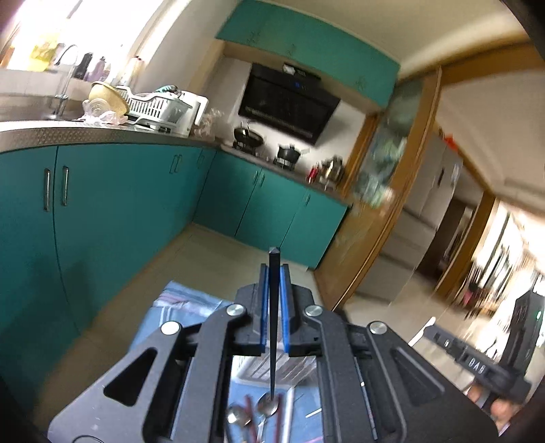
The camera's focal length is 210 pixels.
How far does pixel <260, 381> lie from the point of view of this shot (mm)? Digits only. 311
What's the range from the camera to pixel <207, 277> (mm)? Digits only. 1293
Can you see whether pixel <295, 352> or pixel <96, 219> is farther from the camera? pixel <96, 219>
